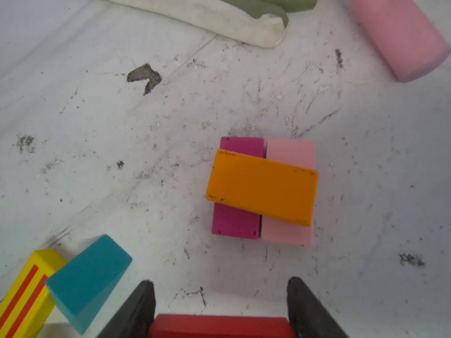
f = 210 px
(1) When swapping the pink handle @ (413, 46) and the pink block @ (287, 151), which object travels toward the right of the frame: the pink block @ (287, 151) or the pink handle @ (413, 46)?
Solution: the pink block
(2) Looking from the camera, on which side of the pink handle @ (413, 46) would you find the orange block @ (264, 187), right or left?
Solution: left
